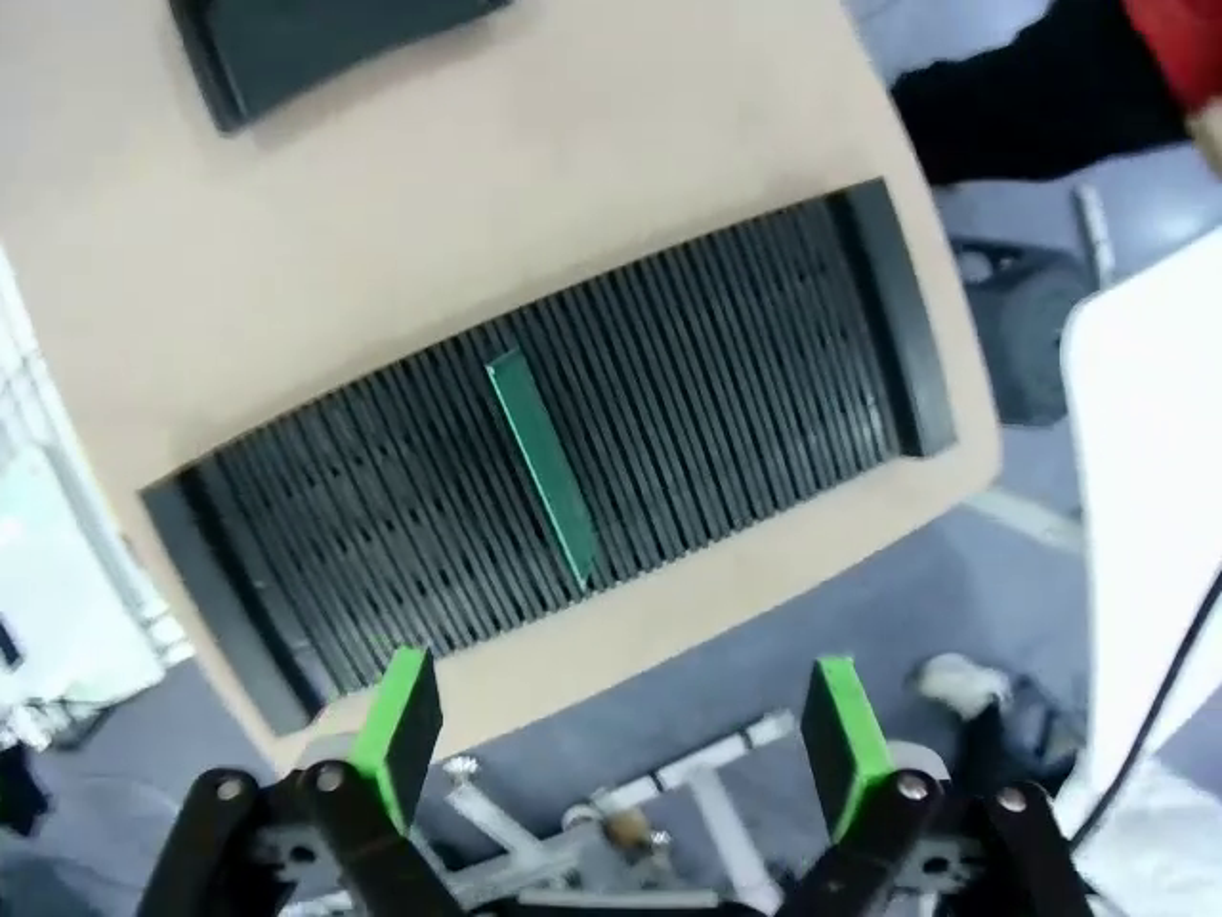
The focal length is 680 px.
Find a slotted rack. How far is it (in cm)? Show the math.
Position in the image: (764, 365)
Endpoints: (502, 314), (618, 584)
Apparent size = sqrt((618 - 502)^2 + (584 - 314)^2) = 294 px
True size: about 17.8 cm
Depth = focal length * true size / apparent size = 680 * 17.8 / 294 = 41.2 cm
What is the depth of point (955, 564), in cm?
157.8
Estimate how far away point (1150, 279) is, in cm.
48.1
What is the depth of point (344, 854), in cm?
7.6
